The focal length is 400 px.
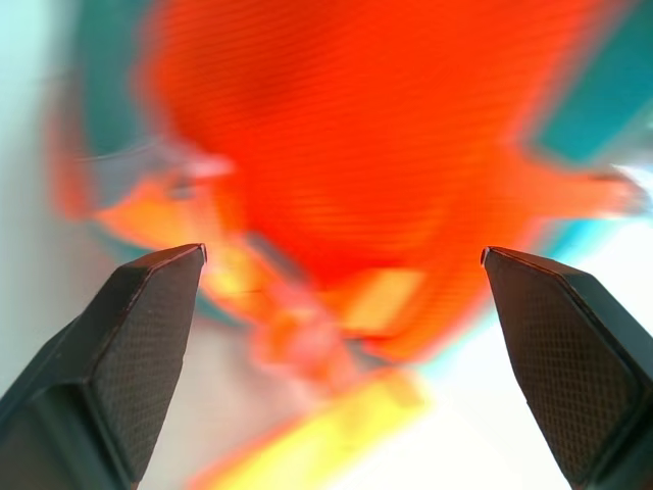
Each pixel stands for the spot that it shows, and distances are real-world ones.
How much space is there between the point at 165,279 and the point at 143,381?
19 mm

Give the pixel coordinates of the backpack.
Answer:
(348, 133)

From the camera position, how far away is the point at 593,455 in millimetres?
64

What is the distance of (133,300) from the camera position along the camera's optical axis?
6.6 cm

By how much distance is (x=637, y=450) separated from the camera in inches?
2.38

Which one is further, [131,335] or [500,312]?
[500,312]

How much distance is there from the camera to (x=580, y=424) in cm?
6.6

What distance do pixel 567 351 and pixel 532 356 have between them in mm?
12

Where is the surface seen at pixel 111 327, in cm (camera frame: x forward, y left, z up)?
(6.1, 3.2, -1.3)

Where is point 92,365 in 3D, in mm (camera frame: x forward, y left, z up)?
(56, 32, -17)

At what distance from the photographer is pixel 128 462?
6.4 centimetres

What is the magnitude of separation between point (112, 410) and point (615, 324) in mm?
78

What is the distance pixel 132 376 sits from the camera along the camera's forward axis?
0.07 metres

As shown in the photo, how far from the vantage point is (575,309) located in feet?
0.22

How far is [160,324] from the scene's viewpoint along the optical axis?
75 mm

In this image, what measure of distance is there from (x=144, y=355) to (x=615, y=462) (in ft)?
0.25
